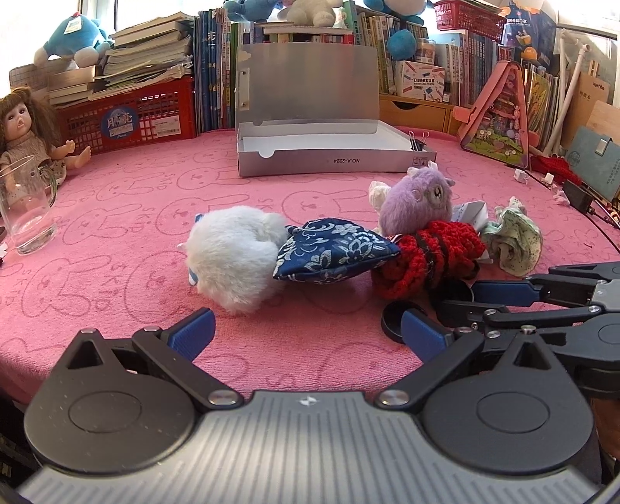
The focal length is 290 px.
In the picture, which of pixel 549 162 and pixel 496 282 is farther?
pixel 549 162

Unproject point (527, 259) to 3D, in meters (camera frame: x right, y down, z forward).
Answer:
(0.197, 0.014, 0.209)

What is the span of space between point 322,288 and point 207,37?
0.587 meters

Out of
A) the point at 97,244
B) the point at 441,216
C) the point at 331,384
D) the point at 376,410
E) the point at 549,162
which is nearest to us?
the point at 376,410

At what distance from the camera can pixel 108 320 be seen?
0.171 meters

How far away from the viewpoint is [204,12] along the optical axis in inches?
17.20

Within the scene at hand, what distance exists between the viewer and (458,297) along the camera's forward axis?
19.0cm

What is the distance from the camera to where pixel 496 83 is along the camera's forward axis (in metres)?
0.463

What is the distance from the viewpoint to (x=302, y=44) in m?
0.531

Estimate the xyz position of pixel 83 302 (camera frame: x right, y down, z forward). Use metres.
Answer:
(-0.185, 0.048, 0.180)

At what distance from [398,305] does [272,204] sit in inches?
7.11

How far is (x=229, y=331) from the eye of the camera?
0.177 metres

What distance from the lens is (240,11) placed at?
0.495 metres

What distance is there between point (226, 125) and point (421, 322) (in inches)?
24.29

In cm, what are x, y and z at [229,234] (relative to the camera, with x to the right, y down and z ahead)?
(-5.4, -0.7, 18.9)

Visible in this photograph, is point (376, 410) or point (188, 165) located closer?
point (376, 410)

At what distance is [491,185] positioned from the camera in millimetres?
410

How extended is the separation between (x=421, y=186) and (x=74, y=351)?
22.7cm

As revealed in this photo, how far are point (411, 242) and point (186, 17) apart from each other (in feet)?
2.032

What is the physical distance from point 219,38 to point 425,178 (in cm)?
55.2

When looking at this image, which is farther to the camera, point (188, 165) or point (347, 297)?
point (188, 165)

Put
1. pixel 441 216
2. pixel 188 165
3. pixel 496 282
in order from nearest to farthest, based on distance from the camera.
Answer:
1. pixel 496 282
2. pixel 441 216
3. pixel 188 165

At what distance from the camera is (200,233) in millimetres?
188
